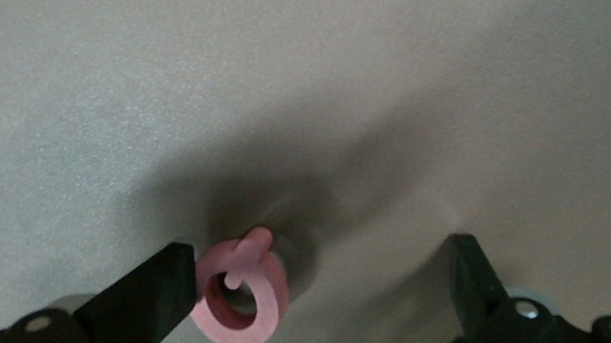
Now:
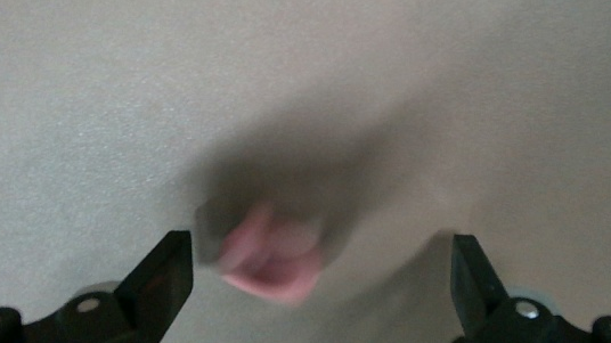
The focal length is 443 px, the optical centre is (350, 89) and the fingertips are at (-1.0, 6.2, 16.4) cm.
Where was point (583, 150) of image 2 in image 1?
[578, 149]
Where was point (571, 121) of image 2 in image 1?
[565, 118]
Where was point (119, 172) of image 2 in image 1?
[80, 175]
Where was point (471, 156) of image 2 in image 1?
[458, 156]
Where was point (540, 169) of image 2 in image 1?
[535, 169]
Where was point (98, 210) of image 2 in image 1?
[59, 216]
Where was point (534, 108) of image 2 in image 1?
[524, 105]
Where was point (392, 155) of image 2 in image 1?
[376, 155]
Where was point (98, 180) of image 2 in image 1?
[58, 184]
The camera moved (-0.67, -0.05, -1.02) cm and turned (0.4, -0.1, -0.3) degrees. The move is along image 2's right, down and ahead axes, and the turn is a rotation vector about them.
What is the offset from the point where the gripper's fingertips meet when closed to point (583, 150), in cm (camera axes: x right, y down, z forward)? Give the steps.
Match in image 1: (578, 149)
Lens distortion: small
Corrected for the turn = (578, 149) rotated by (-0.4, 0.1, 0.3) degrees = (579, 153)
Disparity in x = 579 − 583 = -4 px, too small to triangulate
Depth ≈ 14.8 cm
Right of the camera = (x − centre x) × depth ÷ focal length = (583 − 350) × 14.8 ÷ 443 = 7.8 cm
Down from the camera = (y − centre y) × depth ÷ focal length = (150 − 89) × 14.8 ÷ 443 = 2.0 cm
From the fingertips = (right, down, depth) − fingertips = (7.8, 2.0, 14.8) − (-1.0, 6.2, 16.4) = (8.8, -4.2, -1.6) cm
If I closed now, would that point be between the fingertips? no
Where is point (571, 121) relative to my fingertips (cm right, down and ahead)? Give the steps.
Match in image 1: (565, 118)
Lens distortion: small
Corrected for the turn = (565, 118) rotated by (-0.4, 0.1, 0.3) degrees = (566, 122)
Disparity in x = 566 − 571 = -5 px, too small to triangulate
Depth ≈ 14.6 cm
Right of the camera = (x − centre x) × depth ÷ focal length = (571 − 350) × 14.6 ÷ 443 = 7.3 cm
Down from the camera = (y − centre y) × depth ÷ focal length = (121 − 89) × 14.6 ÷ 443 = 1.1 cm
From the fingertips = (right, down, depth) − fingertips = (7.3, 1.1, 14.6) − (-1.0, 6.2, 16.4) = (8.3, -5.1, -1.8) cm
If I closed now, would that point be between the fingertips? no
